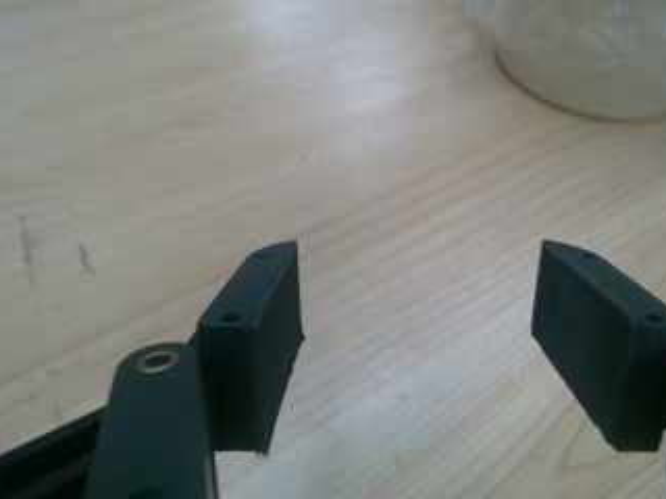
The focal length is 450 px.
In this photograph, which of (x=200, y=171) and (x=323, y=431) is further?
(x=200, y=171)

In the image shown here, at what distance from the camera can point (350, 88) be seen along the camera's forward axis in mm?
271

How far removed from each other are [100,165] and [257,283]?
0.624 feet

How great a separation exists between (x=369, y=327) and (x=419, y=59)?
0.192 metres

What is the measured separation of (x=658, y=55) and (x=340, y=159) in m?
0.166

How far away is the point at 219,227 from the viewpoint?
21.2 centimetres

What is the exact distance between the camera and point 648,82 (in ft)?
0.726

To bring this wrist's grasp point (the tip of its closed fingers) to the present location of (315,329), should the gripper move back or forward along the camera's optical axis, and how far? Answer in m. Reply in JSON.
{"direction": "forward", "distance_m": 0.069}

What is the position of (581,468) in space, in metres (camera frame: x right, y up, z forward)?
(0.085, -0.076, 0.147)

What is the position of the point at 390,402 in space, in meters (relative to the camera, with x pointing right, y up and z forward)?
(0.021, -0.056, 0.163)

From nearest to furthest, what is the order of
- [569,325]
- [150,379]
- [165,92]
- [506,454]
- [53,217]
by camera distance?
[150,379], [569,325], [506,454], [53,217], [165,92]

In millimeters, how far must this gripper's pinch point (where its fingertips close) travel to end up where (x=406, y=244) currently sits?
93

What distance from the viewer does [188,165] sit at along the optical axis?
0.235m

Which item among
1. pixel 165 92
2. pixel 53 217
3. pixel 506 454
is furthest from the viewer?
pixel 165 92

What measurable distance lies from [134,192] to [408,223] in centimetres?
13.3

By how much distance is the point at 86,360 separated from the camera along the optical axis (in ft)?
0.580

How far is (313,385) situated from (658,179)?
8.11 inches

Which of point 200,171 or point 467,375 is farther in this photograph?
point 200,171

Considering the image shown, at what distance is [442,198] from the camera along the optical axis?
8.60 inches

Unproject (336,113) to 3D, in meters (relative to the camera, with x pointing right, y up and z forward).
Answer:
(0.002, 0.077, 0.257)

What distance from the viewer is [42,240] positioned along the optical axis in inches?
8.28

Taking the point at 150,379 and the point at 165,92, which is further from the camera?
the point at 165,92

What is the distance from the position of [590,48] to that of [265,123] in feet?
0.573

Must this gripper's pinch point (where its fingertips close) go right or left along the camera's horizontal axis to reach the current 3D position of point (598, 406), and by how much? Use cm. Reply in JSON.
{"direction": "right", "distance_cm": 2.8}

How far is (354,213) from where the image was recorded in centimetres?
21.4

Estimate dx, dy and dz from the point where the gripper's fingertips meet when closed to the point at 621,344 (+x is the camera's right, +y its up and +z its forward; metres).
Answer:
(0.029, -0.008, -0.041)

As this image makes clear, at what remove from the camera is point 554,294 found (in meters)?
0.092
